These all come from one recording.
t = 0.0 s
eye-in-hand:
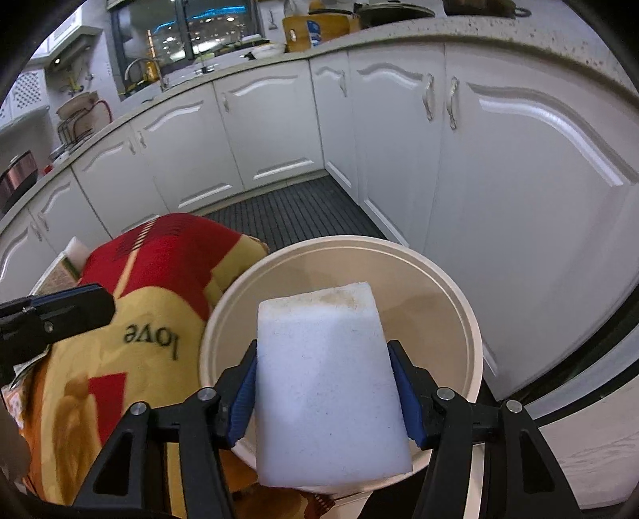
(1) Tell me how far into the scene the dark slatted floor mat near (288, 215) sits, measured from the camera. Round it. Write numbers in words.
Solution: one hundred thirteen centimetres
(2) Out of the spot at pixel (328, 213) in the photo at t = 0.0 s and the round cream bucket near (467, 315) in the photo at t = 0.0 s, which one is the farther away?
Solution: the spot at pixel (328, 213) in the photo at t = 0.0 s
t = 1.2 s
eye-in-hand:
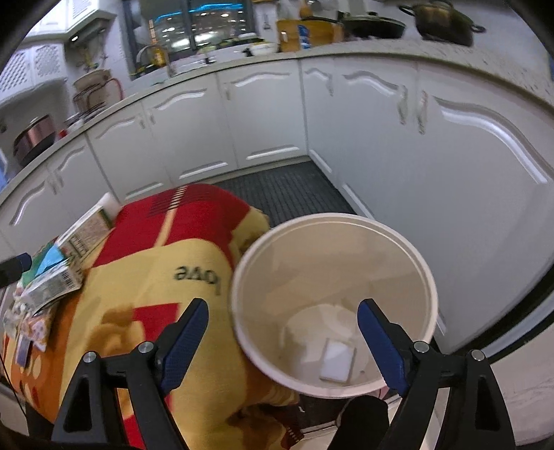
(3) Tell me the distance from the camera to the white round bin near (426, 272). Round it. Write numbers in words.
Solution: twenty-four centimetres
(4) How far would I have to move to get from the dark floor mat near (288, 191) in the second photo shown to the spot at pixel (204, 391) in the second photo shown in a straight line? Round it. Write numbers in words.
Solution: one hundred fourteen centimetres
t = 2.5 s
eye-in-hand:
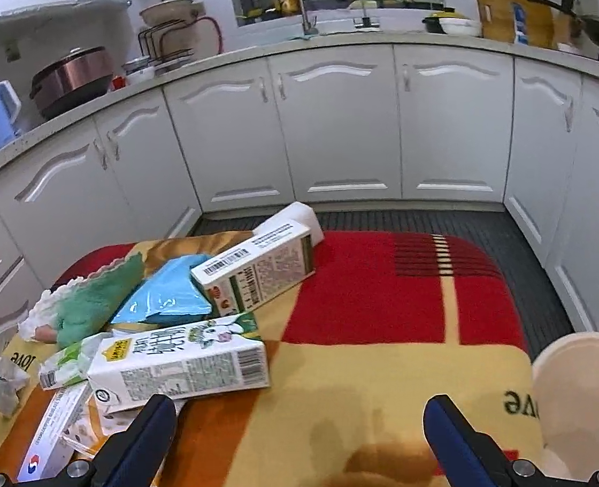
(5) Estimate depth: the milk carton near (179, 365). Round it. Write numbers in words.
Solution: eighteen centimetres
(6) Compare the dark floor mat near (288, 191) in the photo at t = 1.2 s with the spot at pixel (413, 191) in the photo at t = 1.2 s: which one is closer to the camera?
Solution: the spot at pixel (413, 191) in the photo at t = 1.2 s
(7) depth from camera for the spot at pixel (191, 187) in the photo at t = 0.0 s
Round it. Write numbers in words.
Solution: one hundred twelve centimetres
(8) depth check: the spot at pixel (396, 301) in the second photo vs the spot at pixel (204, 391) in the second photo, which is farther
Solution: the spot at pixel (396, 301) in the second photo
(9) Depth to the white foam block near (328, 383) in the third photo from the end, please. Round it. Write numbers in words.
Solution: nine centimetres
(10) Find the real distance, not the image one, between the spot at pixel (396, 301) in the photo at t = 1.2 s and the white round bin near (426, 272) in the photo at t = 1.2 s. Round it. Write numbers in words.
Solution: nine centimetres
